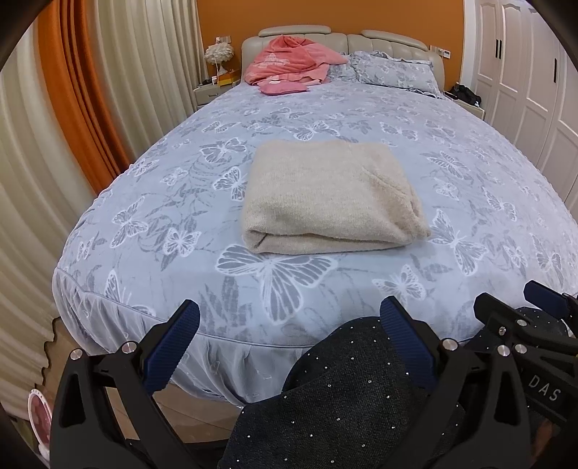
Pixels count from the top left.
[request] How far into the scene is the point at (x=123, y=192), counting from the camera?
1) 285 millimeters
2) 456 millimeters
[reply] 2) 456 millimeters
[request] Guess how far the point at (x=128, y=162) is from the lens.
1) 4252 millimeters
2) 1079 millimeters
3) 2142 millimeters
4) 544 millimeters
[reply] 2) 1079 millimeters
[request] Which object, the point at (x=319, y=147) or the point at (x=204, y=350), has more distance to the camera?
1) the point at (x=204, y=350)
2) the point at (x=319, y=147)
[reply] 2) the point at (x=319, y=147)
